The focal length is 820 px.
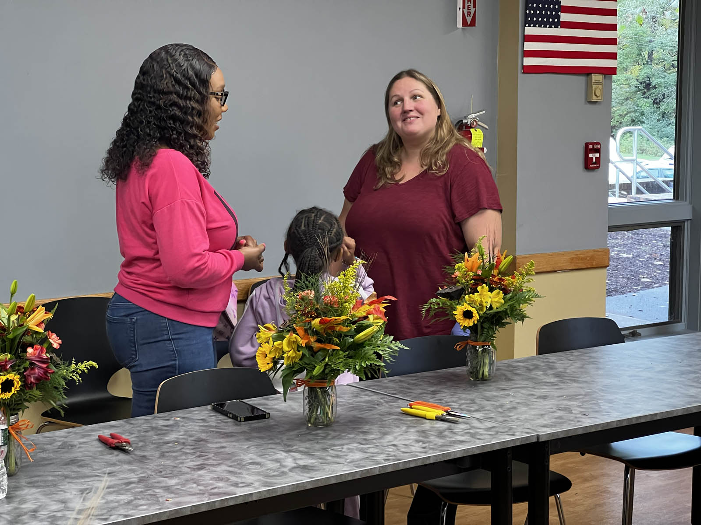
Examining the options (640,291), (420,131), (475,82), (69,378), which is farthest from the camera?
(640,291)

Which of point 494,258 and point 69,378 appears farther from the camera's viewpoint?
point 494,258

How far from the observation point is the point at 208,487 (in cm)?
166

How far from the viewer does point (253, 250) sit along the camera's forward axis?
278cm

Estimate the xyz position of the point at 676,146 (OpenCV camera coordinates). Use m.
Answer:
(2.34, -0.84, 5.90)

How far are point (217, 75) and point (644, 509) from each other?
260cm

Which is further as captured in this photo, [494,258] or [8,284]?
[8,284]

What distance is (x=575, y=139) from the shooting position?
16.4 feet

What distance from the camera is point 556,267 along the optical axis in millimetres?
4961

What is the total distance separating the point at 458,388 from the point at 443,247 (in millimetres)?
902

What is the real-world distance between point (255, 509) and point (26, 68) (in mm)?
2605

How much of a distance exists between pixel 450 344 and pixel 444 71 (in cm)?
221

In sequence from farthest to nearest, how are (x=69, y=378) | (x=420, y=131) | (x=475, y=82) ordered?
(x=475, y=82) → (x=420, y=131) → (x=69, y=378)

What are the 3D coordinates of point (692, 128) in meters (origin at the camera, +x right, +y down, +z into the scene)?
(2.44, -0.96, 5.86)

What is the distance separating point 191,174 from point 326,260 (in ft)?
1.68

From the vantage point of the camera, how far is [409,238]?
3.24m

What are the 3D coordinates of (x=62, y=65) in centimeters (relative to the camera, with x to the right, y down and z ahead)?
(-127, -87, 363)

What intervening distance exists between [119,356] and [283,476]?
3.53 feet

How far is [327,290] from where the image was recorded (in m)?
2.03

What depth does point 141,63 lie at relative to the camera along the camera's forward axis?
3.84 metres

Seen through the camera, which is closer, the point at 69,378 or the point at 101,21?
the point at 69,378

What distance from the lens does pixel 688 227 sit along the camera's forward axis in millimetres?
5965

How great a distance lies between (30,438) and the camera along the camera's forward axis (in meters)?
1.99
